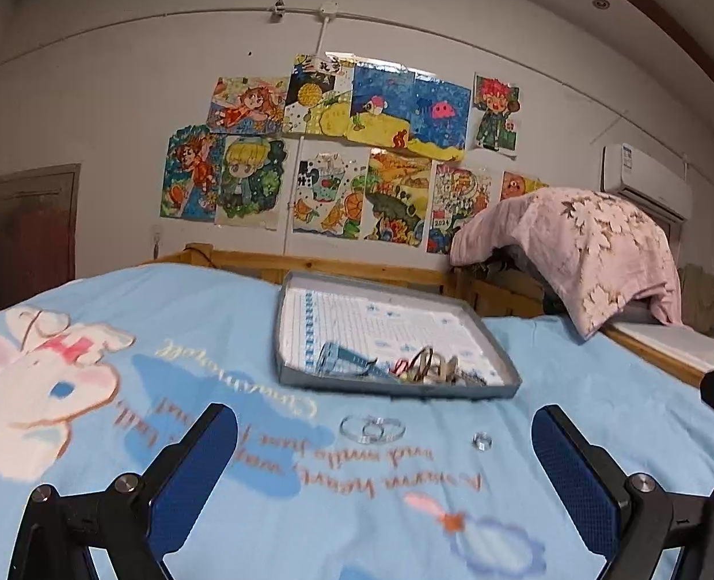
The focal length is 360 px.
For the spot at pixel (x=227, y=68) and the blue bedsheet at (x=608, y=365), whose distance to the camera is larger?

The spot at pixel (x=227, y=68).

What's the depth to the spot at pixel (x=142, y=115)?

116.6 cm.

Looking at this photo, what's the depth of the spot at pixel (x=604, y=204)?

75.8 cm.

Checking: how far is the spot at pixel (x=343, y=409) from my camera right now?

38.5 cm.

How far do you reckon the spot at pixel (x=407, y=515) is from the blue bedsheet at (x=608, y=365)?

51.1 cm.

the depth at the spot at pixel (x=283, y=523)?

19.6 cm.

